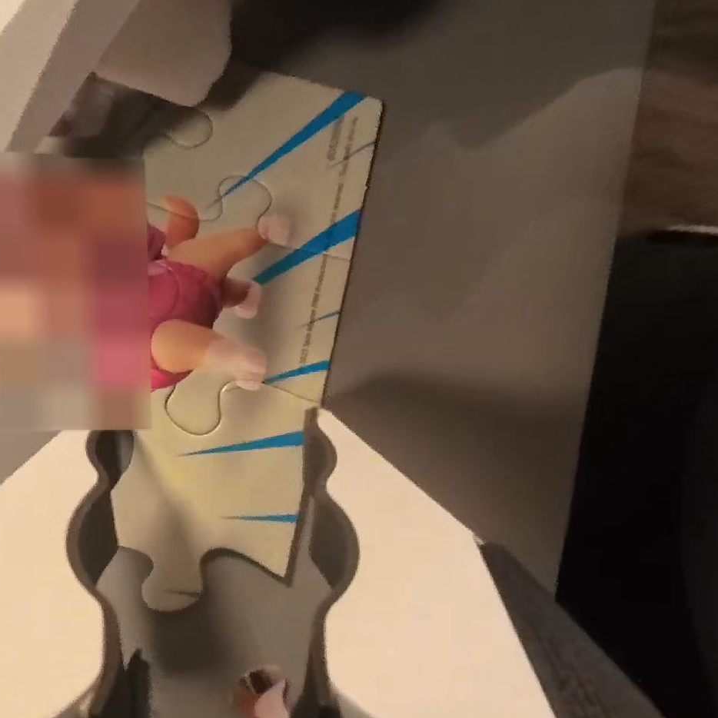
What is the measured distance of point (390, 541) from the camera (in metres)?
0.094

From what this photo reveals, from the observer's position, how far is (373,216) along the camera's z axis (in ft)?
0.595

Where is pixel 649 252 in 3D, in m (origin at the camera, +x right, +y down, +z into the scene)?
(0.153, -0.051, 0.406)

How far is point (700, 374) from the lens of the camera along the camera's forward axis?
33.3 centimetres

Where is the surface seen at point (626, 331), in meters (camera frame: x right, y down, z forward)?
(0.123, -0.007, 0.343)

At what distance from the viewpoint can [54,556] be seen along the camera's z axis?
0.258 feet

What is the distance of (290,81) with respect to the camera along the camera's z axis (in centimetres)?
18.5

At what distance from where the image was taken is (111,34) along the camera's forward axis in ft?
0.408

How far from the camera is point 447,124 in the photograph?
7.69 inches

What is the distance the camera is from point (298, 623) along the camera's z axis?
144 mm

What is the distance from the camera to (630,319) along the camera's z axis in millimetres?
349
